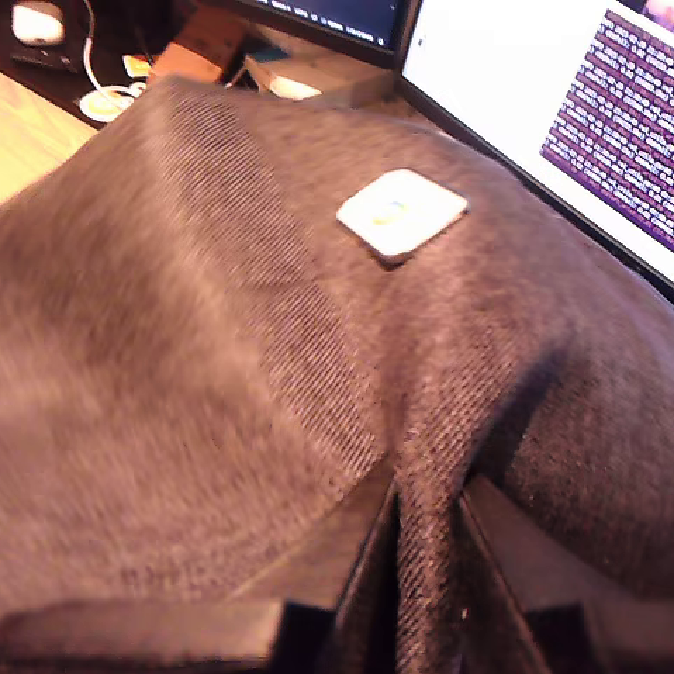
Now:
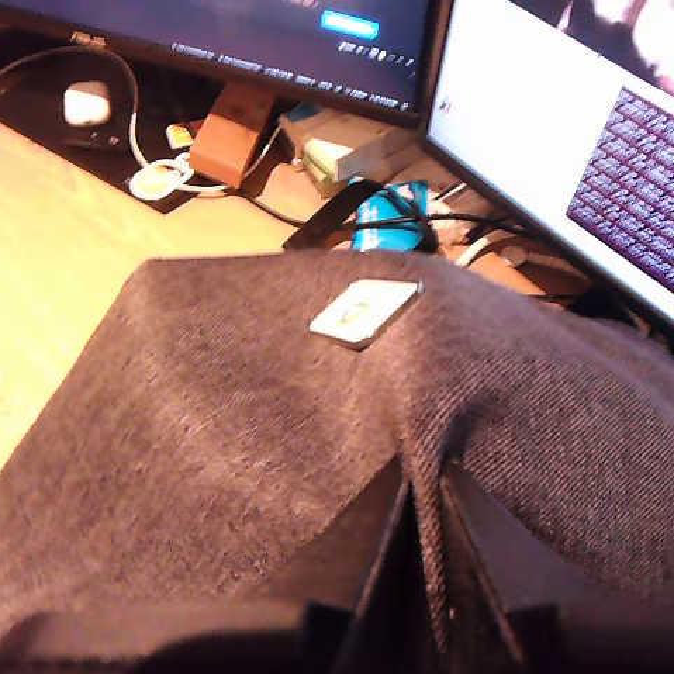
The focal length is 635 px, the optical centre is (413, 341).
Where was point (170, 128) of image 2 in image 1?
[127, 59]
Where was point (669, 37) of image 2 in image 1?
out of view
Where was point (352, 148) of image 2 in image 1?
[319, 90]
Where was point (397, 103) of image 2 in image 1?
[373, 38]
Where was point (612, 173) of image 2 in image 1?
[588, 105]
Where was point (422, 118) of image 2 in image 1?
[398, 56]
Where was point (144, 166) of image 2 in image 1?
[96, 89]
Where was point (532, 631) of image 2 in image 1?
on the gripper
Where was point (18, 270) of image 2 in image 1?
out of view
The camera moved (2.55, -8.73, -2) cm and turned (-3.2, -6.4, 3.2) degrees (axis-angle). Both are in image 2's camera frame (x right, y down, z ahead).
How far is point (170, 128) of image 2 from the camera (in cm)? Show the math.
Same point in image 1: (127, 59)
Lens distortion: small
Corrected for the turn = (127, 59) rotated by (3.2, 6.4, -3.2) degrees = (187, 43)
Disparity in y = 43 - 128 = -85 px
Pixels from centre = 43 - 341 = -298 px
Depth = (focal length * move down - pixels from centre * move ahead) / disparity = (635 * (-8.73) - (-298) * (-2)) / (-85) = (-5543.55 - 596) / (-85) = -6139.55 / (-85) = 72.2 cm
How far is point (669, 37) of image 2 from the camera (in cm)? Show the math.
Same point in image 1: out of view, so can't triangulate
Estimated depth ≈ 39.6 cm
